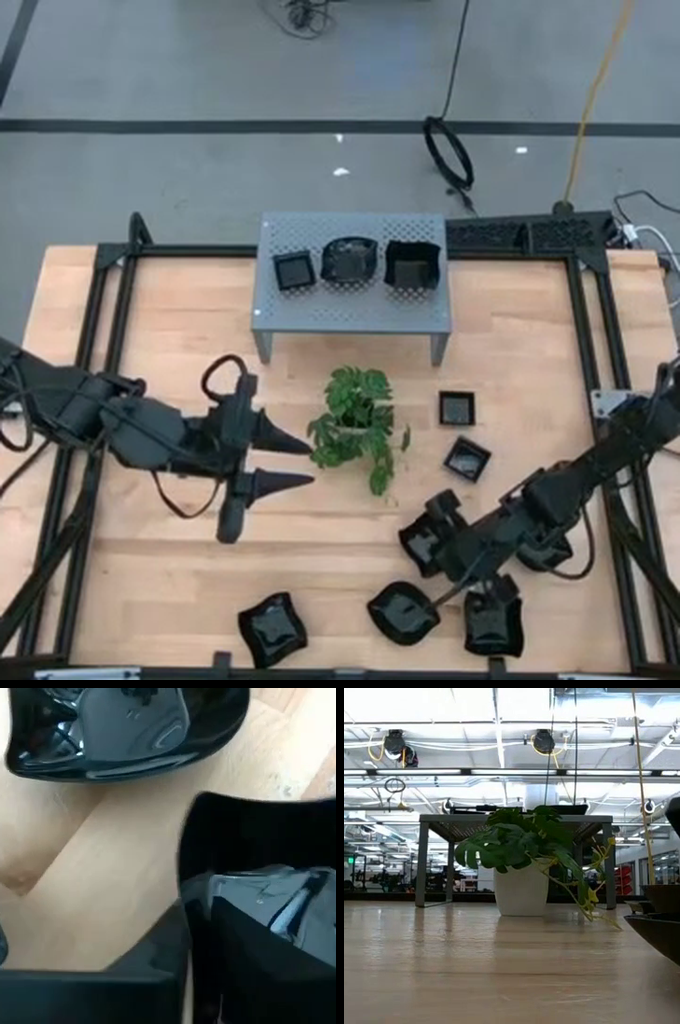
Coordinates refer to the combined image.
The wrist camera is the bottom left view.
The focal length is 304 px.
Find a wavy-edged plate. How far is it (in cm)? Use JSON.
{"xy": [130, 730], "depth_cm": 13.1}
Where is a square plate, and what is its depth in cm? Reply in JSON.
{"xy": [325, 876], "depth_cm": 11.0}
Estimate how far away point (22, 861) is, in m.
0.119
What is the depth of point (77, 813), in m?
0.125
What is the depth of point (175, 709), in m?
0.135
